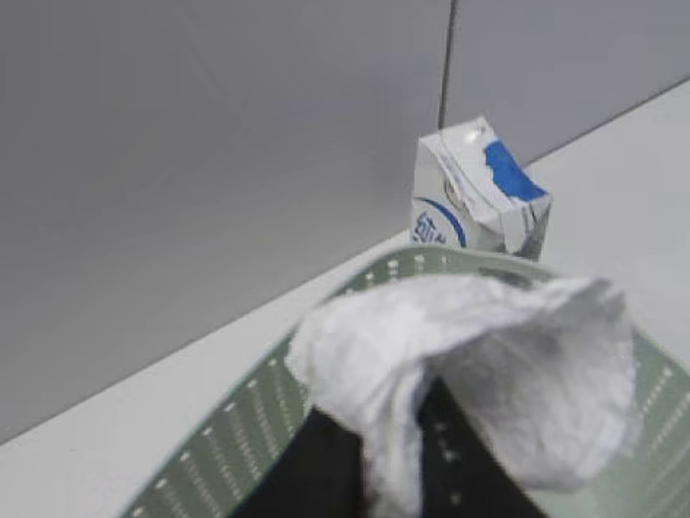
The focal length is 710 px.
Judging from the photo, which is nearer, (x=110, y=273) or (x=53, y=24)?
(x=53, y=24)

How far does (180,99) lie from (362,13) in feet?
0.326

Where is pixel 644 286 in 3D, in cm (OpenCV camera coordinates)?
(17.8, 1.6, 42.1)

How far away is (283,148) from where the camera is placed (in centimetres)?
35.6

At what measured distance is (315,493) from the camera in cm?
8.3

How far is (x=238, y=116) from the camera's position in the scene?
1.073 feet

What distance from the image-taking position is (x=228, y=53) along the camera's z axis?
11.98 inches

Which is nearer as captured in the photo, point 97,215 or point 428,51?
point 97,215

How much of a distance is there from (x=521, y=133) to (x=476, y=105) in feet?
0.217

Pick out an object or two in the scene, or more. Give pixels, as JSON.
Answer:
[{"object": "wad", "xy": [483, 350]}, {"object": "basket", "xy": [661, 482]}]

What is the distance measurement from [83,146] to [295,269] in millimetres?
151

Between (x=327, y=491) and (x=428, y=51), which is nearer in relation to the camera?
(x=327, y=491)

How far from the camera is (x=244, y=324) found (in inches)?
14.58

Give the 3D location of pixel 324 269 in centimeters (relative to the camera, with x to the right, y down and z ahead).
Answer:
(-1.2, 0.6, 42.7)

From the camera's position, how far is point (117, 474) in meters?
0.312

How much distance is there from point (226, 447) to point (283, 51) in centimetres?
17.4

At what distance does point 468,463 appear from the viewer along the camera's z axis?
3.52 inches

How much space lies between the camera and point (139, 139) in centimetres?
30.2
